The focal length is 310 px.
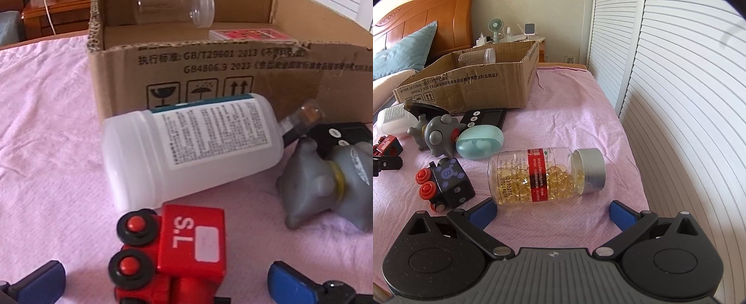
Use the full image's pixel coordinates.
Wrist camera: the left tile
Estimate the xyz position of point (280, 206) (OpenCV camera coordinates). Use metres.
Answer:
(0.057, 0.032, 0.182)

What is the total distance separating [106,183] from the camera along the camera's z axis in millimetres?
189

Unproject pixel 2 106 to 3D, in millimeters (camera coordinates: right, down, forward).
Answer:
(-171, -48, 255)

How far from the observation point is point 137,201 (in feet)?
0.419

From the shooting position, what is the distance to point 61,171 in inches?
7.67

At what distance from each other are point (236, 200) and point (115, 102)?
9.2cm

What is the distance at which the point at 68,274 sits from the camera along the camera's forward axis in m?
0.141

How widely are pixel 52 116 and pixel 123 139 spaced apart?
0.491ft

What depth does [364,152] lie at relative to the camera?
163 mm

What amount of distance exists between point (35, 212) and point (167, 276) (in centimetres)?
9.8

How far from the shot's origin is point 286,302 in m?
0.114

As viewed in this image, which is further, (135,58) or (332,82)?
(332,82)

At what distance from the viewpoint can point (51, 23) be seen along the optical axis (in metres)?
0.780

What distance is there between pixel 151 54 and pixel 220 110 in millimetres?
52

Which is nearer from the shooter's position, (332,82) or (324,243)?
(324,243)

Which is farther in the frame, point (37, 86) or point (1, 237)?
point (37, 86)

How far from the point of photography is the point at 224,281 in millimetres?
144
